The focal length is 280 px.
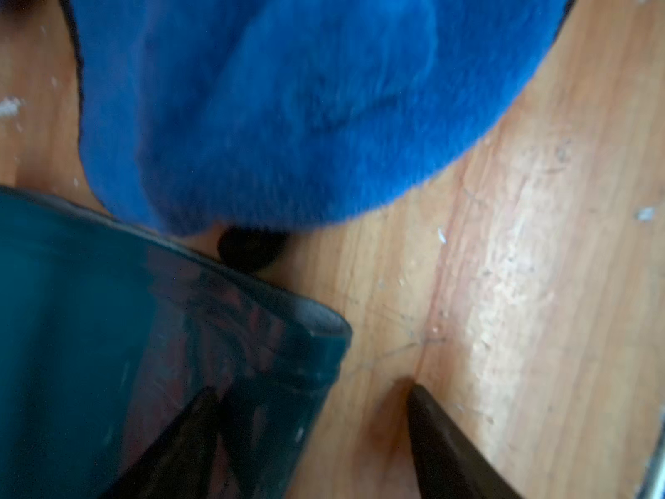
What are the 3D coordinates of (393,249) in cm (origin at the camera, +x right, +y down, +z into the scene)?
(2.0, 0.0, 9.8)

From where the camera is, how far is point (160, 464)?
62mm

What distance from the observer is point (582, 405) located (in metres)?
0.092

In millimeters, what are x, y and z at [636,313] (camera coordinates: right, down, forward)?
(87, 17, 89)

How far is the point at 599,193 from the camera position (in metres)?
0.088

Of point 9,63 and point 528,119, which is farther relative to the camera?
point 9,63

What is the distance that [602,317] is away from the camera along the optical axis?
0.090 meters

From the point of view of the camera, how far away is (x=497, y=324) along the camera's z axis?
0.309ft

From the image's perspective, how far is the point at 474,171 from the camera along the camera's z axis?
9.3cm

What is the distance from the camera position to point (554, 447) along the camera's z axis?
0.308 ft

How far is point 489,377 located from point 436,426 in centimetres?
2.9

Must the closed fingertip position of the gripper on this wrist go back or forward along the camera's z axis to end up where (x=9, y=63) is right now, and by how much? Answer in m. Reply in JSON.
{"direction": "forward", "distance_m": 0.028}

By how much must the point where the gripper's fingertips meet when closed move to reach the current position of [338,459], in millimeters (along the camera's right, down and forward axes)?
(9, 24, 9)

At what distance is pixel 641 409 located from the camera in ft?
0.294

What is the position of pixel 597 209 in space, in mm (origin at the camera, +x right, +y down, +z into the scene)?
(77, -11, 89)

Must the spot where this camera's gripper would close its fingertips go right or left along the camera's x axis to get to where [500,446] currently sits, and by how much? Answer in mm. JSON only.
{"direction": "right", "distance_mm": 61}

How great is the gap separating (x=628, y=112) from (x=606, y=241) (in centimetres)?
3.5

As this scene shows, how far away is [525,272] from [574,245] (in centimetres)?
1.5

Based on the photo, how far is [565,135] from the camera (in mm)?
89

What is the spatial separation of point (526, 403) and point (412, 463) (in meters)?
0.041

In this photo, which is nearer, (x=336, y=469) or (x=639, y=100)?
(x=639, y=100)

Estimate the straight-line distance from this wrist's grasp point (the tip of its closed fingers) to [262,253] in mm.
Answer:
51

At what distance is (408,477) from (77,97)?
0.201 m
